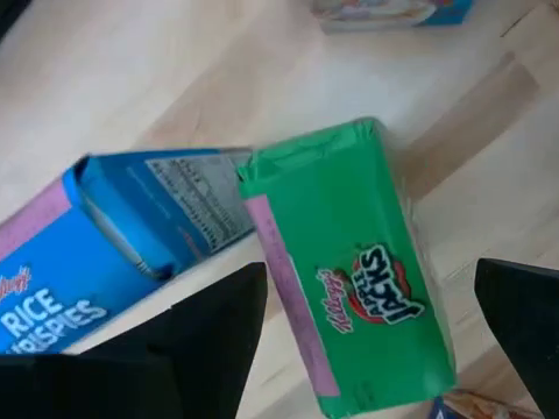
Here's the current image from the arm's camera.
Needed: the hand-frame displacement taking the fingertips to the blue cereal box at (139, 213).
(A) 6.2 cm right; 2.1 cm down; 0.3 cm back (B) 6.2 cm right; 2.1 cm up; 0.3 cm back (C) 6.2 cm left; 2.1 cm up; 0.3 cm back (D) 6.2 cm left; 2.1 cm down; 0.3 cm back
=> (C) 6.2 cm left; 2.1 cm up; 0.3 cm back
